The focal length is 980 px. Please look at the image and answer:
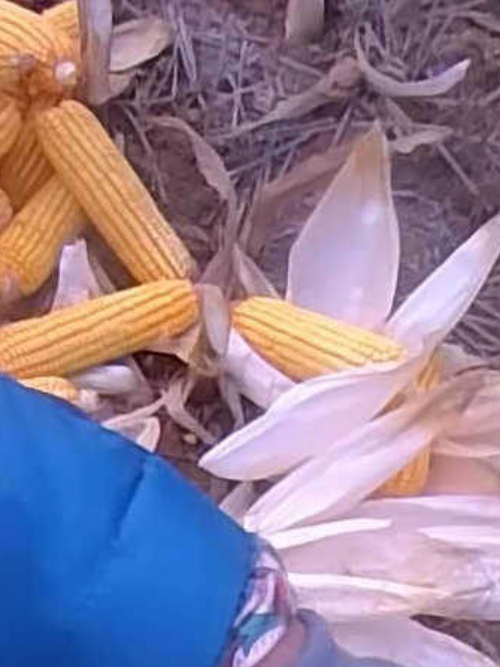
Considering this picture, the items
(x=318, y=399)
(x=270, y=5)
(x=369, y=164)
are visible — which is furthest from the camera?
(x=270, y=5)

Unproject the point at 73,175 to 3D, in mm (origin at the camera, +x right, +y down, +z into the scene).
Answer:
(-168, -147, 934)

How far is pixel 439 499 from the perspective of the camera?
2.469ft

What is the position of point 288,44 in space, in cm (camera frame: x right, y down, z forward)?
(4.0, -32.1, 115.0)

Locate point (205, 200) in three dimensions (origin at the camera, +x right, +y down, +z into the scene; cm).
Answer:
(-4.8, -13.4, 102.6)

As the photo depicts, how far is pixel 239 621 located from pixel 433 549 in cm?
42.7

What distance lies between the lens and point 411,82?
108.2 centimetres

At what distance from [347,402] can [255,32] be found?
1.991ft

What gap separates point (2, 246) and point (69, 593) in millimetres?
664

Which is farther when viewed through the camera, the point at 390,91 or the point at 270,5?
the point at 270,5

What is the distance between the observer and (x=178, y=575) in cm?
28.3

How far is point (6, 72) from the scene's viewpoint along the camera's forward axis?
36.05 inches

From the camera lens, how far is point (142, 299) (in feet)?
2.86

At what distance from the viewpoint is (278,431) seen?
0.76 metres

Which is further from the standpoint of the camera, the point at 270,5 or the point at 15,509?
the point at 270,5

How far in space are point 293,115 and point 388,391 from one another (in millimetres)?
432

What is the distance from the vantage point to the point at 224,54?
1.14 meters

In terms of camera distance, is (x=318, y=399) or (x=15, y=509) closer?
(x=15, y=509)

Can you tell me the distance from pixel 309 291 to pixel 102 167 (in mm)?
227

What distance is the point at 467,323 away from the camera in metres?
0.96

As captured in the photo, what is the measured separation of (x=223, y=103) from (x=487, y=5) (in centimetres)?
33.7

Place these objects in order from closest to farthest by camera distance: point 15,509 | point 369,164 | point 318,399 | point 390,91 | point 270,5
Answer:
point 15,509, point 318,399, point 369,164, point 390,91, point 270,5

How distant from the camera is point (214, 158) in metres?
1.00
